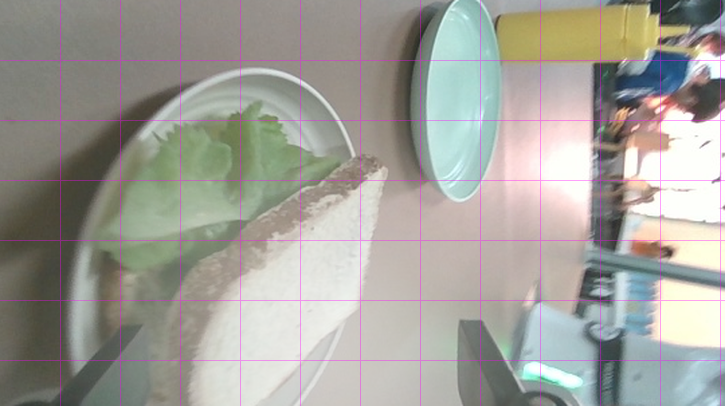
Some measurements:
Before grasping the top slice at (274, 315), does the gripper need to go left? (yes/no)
yes
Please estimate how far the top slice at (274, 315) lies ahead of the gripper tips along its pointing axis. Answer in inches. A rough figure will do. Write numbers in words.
three inches
